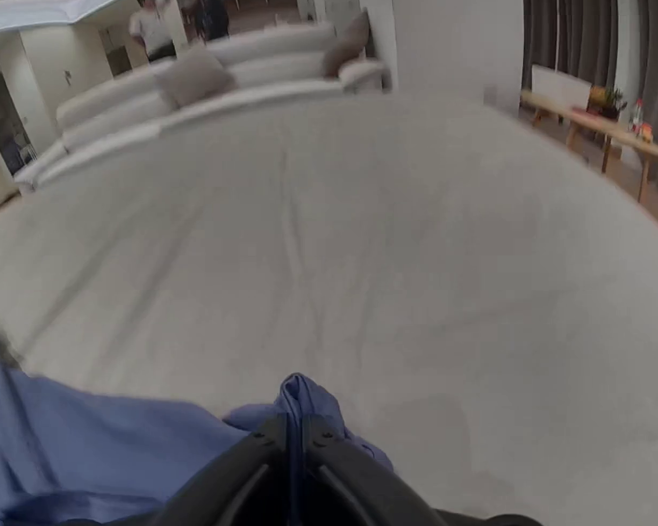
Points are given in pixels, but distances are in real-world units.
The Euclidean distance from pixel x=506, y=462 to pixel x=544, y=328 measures 10.1 centimetres.
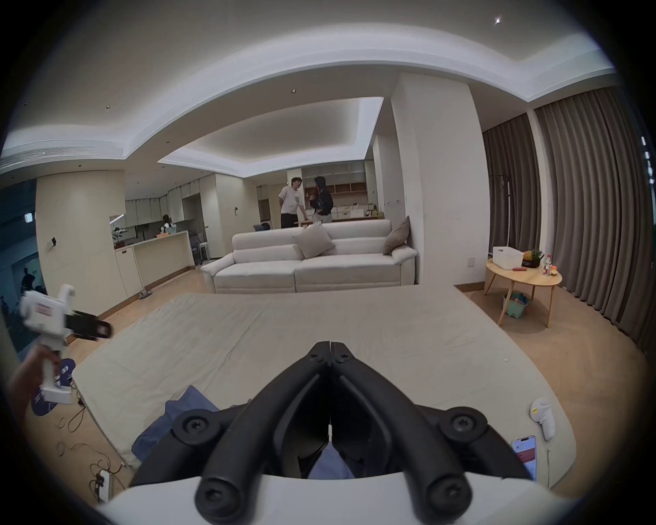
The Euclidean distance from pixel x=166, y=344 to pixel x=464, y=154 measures 261.1 centimetres.
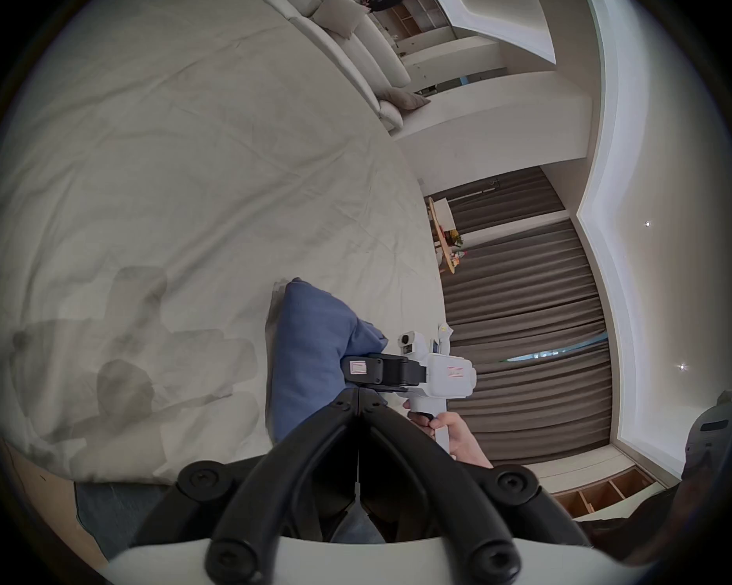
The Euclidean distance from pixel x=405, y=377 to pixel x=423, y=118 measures 208.6 centimetres.
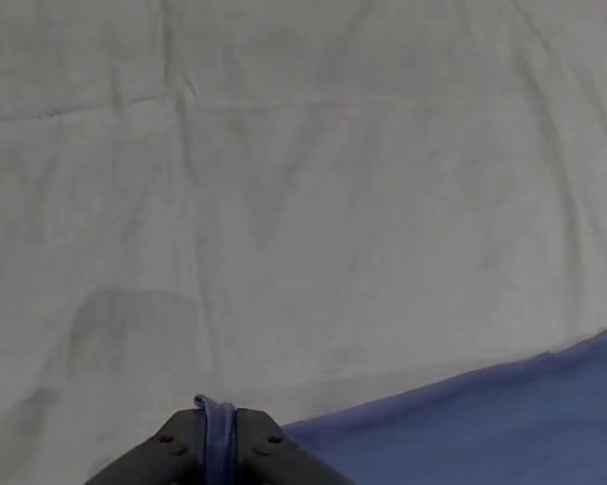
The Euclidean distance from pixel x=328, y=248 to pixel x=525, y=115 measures 25.3 centimetres.
